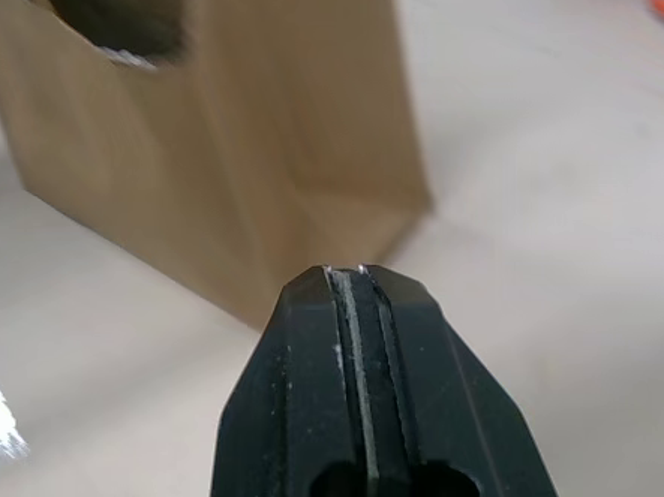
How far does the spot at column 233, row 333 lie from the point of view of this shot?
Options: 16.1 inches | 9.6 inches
9.6 inches

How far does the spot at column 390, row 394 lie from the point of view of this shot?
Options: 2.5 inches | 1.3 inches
2.5 inches

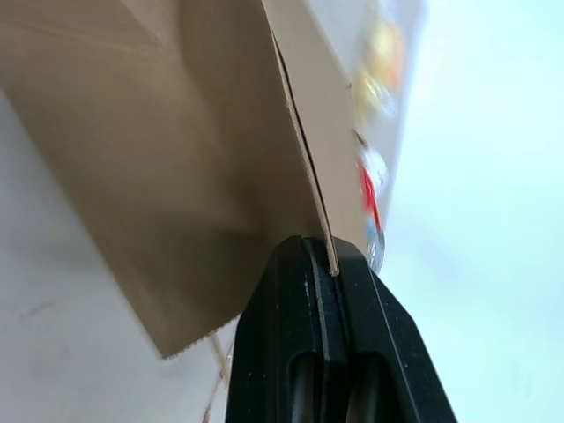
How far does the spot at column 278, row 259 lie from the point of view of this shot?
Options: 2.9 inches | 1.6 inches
2.9 inches

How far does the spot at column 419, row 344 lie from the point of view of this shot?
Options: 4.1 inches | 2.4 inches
2.4 inches

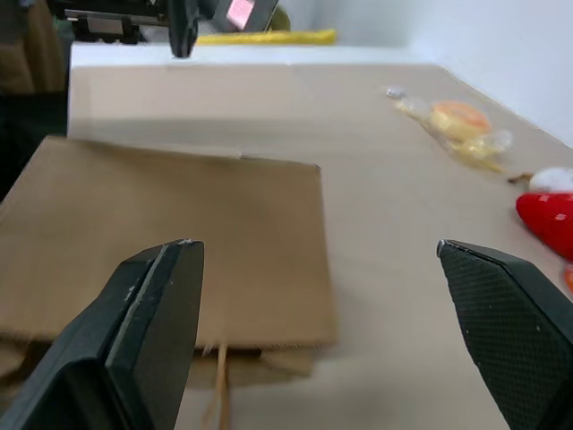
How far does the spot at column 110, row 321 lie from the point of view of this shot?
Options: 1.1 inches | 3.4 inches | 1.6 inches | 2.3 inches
2.3 inches

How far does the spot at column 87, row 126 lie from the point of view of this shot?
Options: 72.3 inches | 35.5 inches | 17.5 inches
17.5 inches

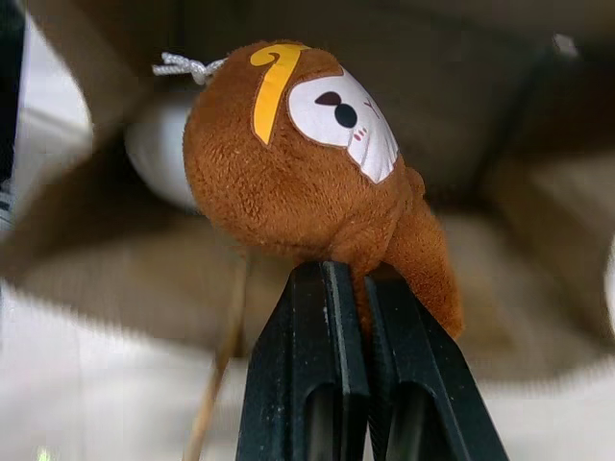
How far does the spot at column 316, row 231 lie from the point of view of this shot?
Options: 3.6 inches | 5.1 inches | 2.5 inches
3.6 inches

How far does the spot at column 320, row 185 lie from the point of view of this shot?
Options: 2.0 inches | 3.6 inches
3.6 inches

